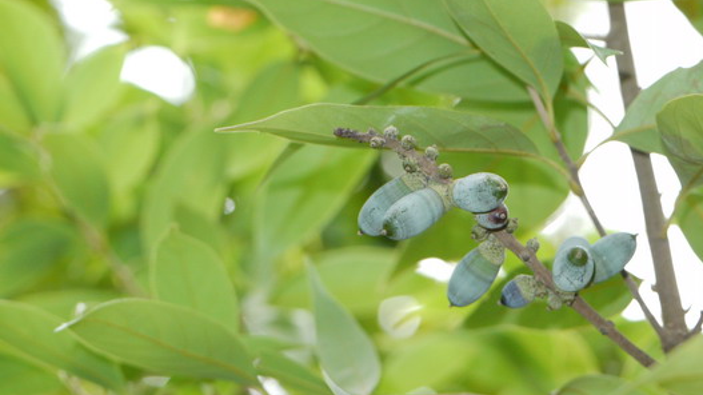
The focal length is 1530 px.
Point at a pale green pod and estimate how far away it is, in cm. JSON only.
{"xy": [475, 274], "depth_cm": 40.3}
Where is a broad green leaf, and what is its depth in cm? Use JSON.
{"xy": [367, 19], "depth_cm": 48.2}
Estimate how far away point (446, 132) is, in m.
0.424
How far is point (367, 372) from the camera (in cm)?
50.5
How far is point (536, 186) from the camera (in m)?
0.519
